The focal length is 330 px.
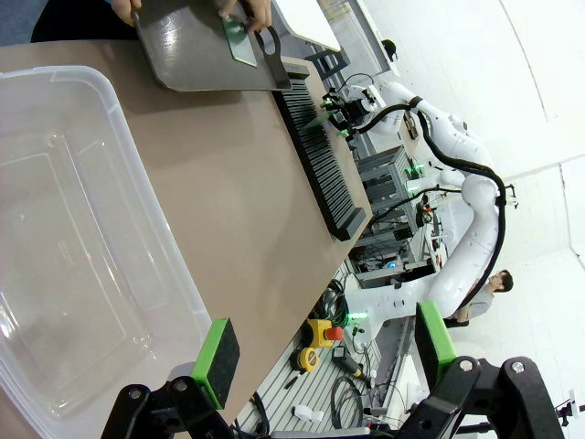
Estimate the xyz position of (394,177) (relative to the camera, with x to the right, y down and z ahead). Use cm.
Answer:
(81.2, -37.0, 254.3)

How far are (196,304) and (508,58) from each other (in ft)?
14.083

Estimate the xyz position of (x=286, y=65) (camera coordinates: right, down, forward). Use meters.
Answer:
(-0.016, -0.427, 0.823)

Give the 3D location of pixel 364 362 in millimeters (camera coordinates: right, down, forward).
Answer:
(259, 499, 1109)

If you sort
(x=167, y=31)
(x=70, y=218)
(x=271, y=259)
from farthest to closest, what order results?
(x=271, y=259)
(x=167, y=31)
(x=70, y=218)

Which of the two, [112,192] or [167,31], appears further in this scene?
[167,31]

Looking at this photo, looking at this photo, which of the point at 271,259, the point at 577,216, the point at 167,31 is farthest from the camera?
the point at 577,216

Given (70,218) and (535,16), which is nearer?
(70,218)

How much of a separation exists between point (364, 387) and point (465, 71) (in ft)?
12.211

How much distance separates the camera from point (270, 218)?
0.646 meters

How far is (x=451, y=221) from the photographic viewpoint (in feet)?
9.024

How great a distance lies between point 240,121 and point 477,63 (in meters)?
3.825

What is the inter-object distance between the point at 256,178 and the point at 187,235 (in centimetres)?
22.2

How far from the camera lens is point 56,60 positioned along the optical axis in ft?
1.022

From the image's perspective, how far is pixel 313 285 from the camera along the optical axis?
71.8 centimetres

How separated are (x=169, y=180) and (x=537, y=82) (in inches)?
170.36

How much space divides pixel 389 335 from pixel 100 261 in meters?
3.771

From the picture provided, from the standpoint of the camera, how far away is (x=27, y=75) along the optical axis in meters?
0.197

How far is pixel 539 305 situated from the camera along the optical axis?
3024mm

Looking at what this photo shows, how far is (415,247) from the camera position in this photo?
2830mm

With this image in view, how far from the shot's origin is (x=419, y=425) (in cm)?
6.6

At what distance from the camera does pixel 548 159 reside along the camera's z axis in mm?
3262
